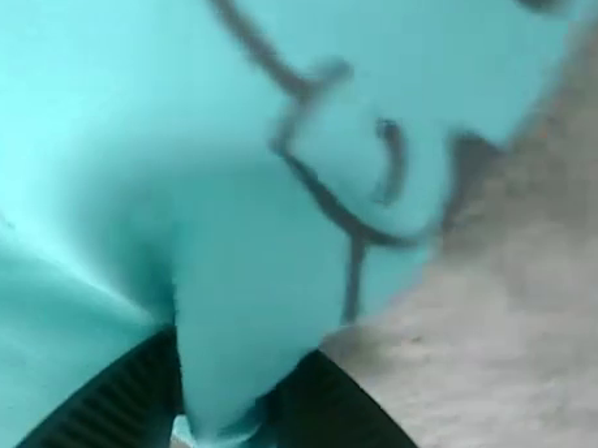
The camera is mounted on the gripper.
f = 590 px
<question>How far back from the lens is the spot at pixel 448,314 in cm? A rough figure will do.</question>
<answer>about 13cm</answer>
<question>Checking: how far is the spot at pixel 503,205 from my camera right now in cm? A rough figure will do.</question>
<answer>about 11cm</answer>
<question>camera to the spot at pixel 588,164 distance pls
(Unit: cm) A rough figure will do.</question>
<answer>about 11cm</answer>
